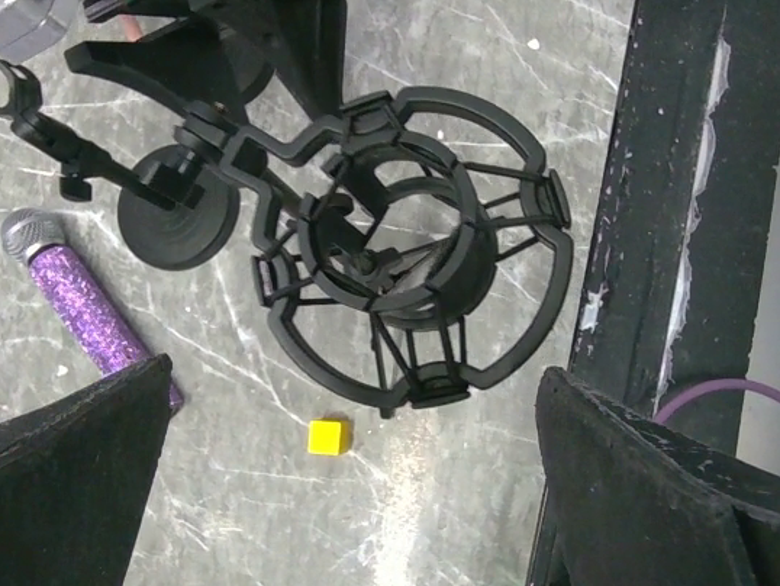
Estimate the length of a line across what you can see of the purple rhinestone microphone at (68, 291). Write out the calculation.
Physical size ≈ 4.0 cm
Edges: (51, 304), (92, 276)
Size in pixels = √((92 − 51)² + (304 − 276)²) = 50 px
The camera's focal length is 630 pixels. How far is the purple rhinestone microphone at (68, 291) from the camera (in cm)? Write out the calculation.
Distance = focal length × physical size ÷ size in pixels = 630 × 4.0 ÷ 50 = 50.4 cm
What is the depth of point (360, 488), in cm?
49.4
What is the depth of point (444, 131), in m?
0.521
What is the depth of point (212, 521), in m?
0.517
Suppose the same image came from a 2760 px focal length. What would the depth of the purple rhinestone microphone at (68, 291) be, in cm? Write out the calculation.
Distance = focal length × physical size ÷ size in pixels = 2760 × 4.0 ÷ 50 = 220.8 cm
